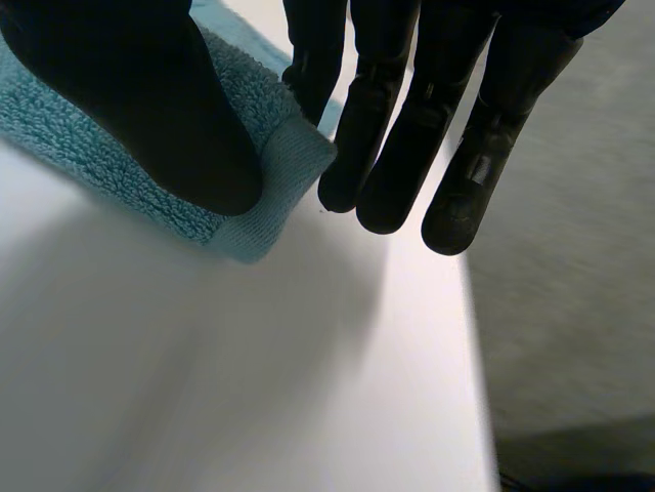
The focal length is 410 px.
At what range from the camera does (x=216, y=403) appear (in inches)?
4.88

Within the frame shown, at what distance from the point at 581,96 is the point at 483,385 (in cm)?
68.0

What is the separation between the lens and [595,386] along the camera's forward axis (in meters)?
0.89

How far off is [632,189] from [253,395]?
72.6 centimetres

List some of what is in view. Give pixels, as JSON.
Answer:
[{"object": "towel", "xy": [256, 101]}]

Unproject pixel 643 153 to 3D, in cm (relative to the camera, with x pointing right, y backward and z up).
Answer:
(47.8, -59.7, 13.4)

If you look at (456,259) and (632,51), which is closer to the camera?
(456,259)

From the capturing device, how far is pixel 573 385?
905mm

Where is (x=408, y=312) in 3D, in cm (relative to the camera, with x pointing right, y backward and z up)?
(4.2, -20.0, -3.4)

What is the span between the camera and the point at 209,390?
0.12m

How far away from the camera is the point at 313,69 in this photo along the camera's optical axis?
155 millimetres

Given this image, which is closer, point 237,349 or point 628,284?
point 237,349

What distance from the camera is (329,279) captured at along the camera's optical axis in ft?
0.59

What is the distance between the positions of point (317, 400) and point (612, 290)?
2.640 ft

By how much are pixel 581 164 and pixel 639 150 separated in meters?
0.07

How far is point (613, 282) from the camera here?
2.399 ft

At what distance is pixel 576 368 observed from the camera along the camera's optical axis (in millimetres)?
872

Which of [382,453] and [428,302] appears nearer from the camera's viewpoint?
[382,453]
